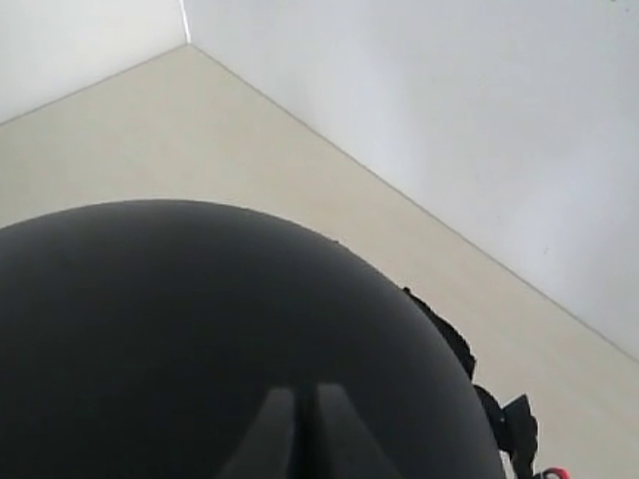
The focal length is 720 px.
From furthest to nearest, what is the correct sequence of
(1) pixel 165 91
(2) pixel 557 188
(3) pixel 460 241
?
(1) pixel 165 91, (3) pixel 460 241, (2) pixel 557 188

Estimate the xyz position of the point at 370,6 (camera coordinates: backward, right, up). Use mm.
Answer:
(-650, 46, 208)

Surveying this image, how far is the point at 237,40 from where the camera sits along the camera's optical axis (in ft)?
2.97

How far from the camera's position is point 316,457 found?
0.310 ft

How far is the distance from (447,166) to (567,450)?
26.9cm

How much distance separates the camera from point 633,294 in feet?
1.91

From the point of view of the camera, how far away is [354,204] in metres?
0.80

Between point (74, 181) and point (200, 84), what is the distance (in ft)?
0.80

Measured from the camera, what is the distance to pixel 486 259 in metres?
0.73

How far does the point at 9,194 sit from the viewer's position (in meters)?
0.83

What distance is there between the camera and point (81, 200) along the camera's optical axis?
821 mm

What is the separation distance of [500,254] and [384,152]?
16.4cm

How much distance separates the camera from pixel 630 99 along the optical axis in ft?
1.59

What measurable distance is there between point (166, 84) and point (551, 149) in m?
0.61

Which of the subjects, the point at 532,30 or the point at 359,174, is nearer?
the point at 532,30

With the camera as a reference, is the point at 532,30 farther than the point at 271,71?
No

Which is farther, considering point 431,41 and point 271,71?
point 271,71

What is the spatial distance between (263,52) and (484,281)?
38.1 cm

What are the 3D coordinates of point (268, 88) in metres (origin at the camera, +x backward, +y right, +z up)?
(-0.902, -0.064, 0.188)

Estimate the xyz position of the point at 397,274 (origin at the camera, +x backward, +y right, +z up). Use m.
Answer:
(-0.717, 0.077, -0.034)

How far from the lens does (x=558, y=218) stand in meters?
0.60

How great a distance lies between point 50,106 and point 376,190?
46.6 cm

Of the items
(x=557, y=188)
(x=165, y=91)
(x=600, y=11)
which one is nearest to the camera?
(x=600, y=11)
